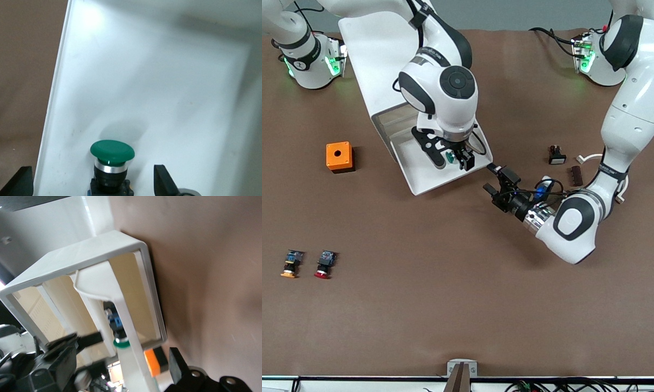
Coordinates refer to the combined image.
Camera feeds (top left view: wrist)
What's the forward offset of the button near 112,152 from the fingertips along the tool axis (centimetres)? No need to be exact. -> Estimated 1cm.
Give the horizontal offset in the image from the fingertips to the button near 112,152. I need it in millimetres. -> Probably 16mm to the right.
